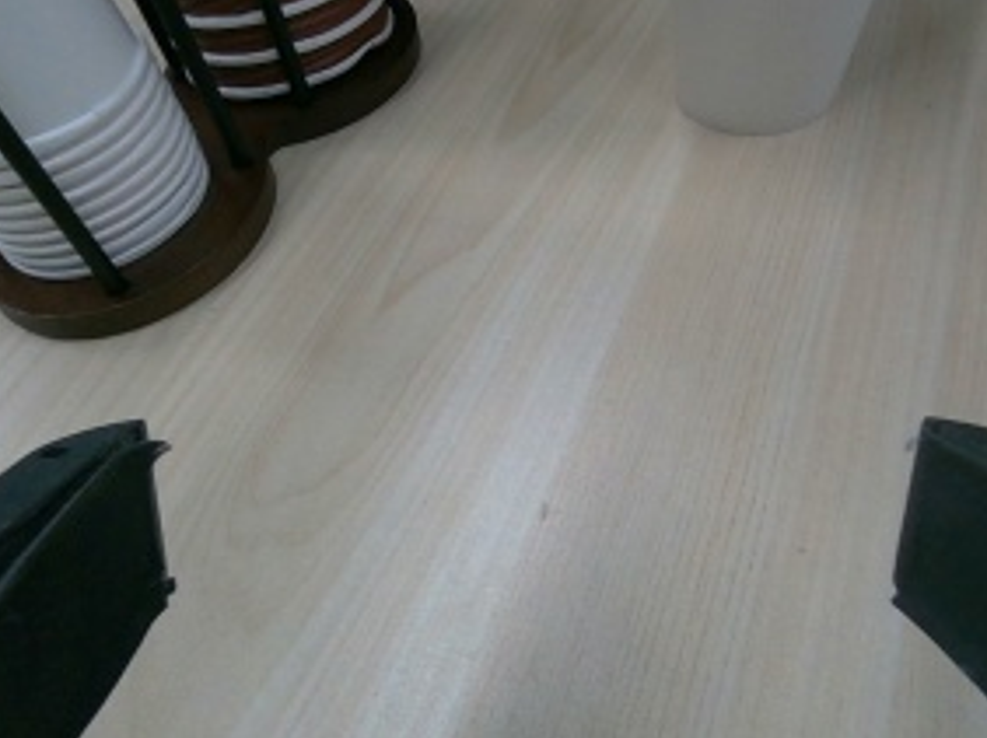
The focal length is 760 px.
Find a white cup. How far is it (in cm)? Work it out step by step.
Position in the image: (771, 22)
Endpoints: (677, 50), (852, 50)
Span in pixels = 852 − 677 = 175 px
True span ≈ 5.3 cm
Depth = focal length × true span ÷ span in pixels = 760 × 5.3 ÷ 175 = 23.0 cm
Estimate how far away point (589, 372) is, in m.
0.21
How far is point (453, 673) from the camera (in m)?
0.17
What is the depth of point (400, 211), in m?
0.26
